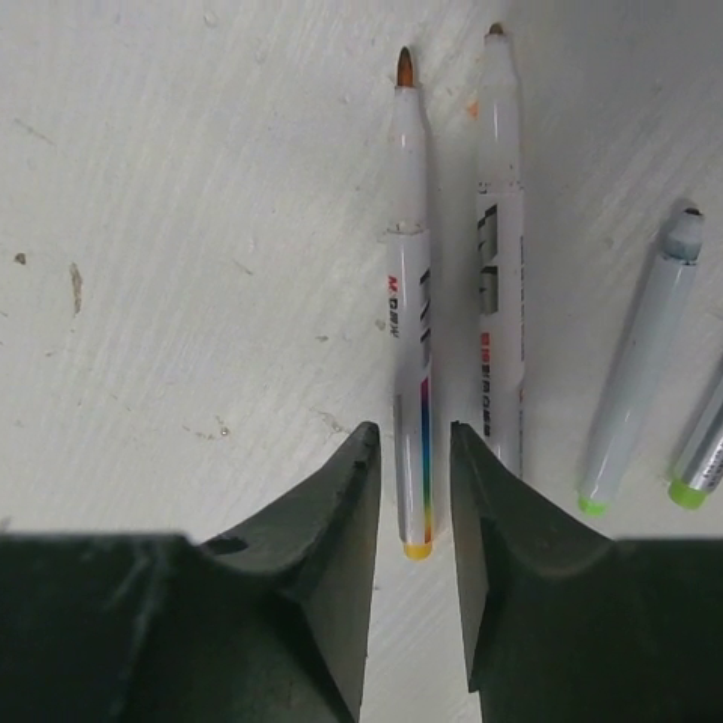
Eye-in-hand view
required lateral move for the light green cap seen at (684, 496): Right
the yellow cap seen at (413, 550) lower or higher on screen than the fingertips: Lower
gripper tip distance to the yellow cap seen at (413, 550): 4.3 cm
